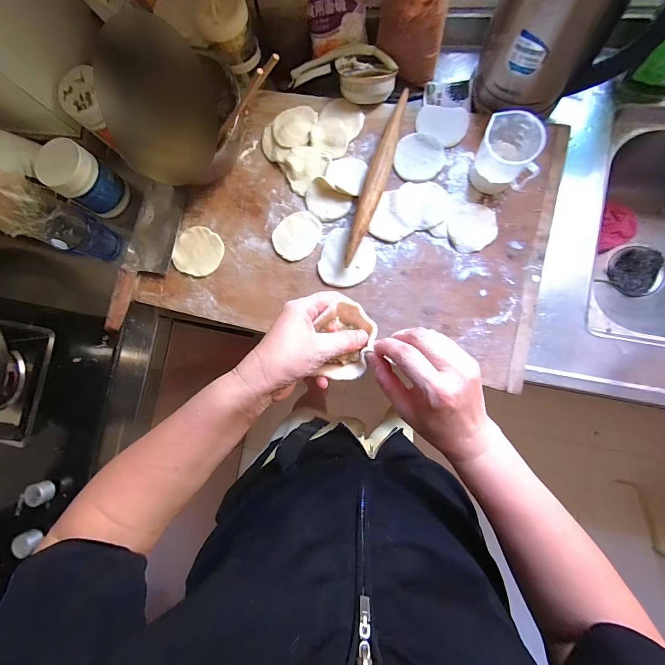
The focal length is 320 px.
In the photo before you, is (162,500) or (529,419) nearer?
(162,500)

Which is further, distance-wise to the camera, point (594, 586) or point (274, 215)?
point (274, 215)

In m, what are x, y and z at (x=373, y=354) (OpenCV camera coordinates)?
(0.038, 0.021, 0.298)

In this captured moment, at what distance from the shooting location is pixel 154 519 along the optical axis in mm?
264

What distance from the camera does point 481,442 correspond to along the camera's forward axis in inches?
11.04

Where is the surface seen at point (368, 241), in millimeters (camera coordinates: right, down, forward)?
(59, -152, 531)

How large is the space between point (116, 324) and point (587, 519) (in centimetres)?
214.7

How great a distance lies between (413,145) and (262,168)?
0.868 feet

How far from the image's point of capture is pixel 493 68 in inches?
19.05

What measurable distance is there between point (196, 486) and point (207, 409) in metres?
0.08

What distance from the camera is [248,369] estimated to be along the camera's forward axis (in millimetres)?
268

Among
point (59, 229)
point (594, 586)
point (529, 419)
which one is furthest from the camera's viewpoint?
point (529, 419)

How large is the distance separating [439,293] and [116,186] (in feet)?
2.06

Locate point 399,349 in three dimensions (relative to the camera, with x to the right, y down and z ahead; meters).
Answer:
(0.057, 0.014, 0.269)

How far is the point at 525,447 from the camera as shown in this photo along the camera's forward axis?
6.133 ft

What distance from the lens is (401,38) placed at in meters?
0.51

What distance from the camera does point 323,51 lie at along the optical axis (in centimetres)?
58.0

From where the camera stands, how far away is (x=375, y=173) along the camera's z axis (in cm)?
50.4

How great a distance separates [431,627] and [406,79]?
71.7cm

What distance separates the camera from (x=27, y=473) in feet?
2.81

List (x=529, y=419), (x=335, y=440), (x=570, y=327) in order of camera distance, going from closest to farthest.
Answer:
(x=335, y=440) < (x=570, y=327) < (x=529, y=419)

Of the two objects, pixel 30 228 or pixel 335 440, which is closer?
pixel 335 440

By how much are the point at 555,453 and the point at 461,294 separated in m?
1.74
